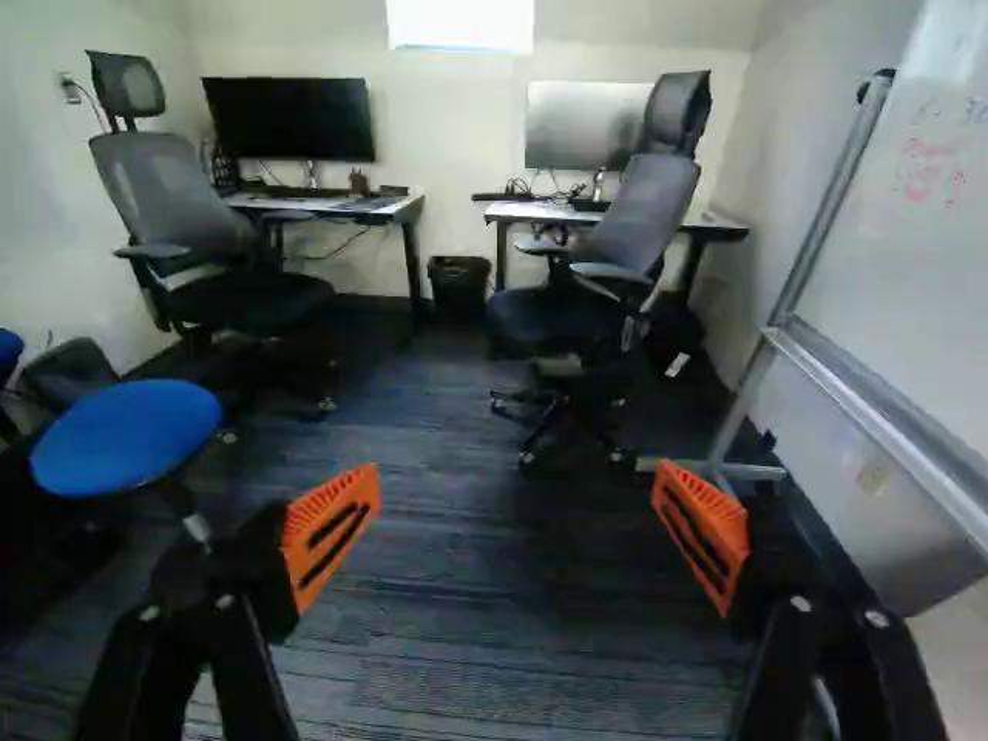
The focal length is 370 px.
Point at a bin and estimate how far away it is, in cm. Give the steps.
Location: (457, 287)
Endpoints: (459, 257), (459, 320)
Size in pixels = 320 - 257 = 63 px
Actual size: about 38.7 cm
Distance = focal length * actual size / size in pixels = 370 * 38.7 / 63 = 227.3 cm
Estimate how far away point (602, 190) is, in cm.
202.7
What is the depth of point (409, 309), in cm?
259.3
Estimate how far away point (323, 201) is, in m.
1.901
